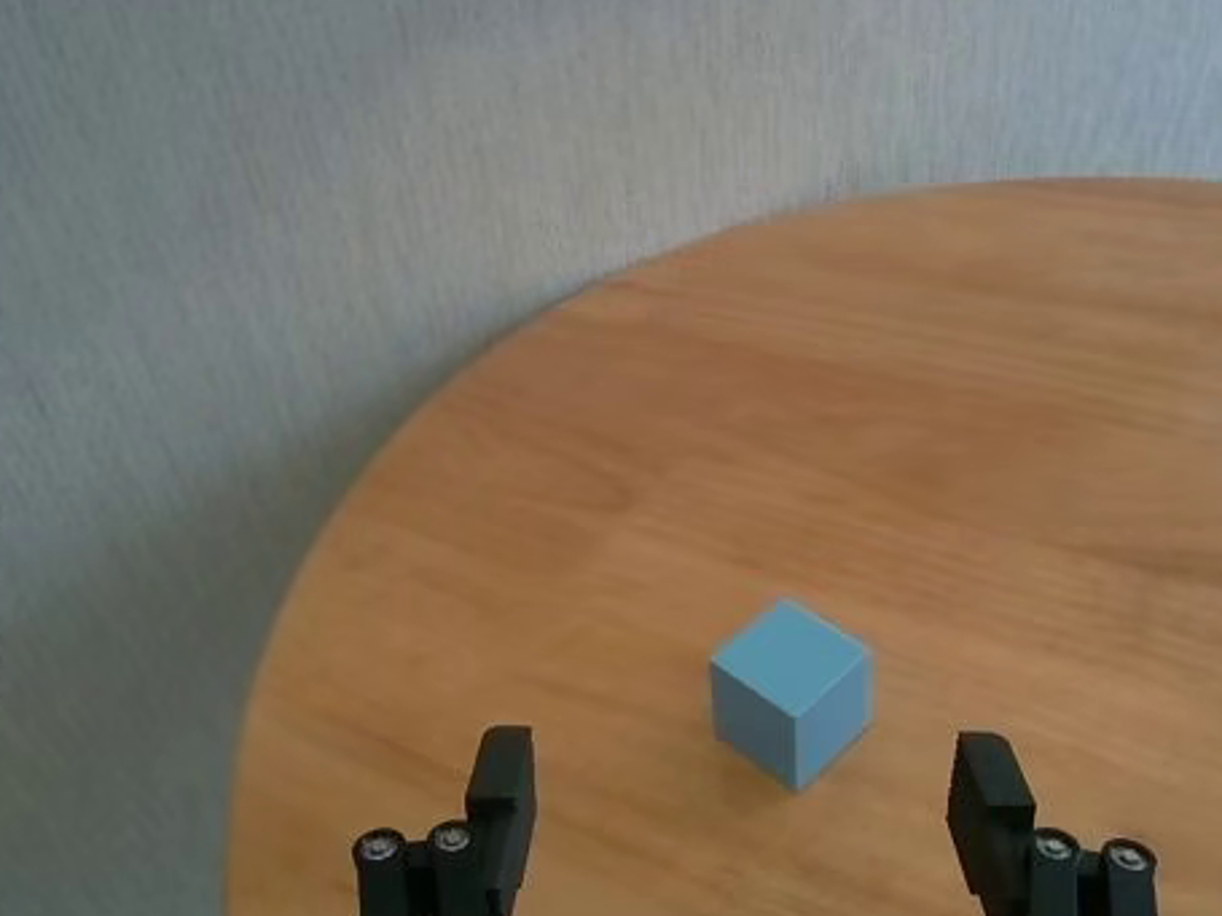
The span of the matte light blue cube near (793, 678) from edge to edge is 4.1 cm.
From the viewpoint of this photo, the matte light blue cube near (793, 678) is 26.2 cm away.
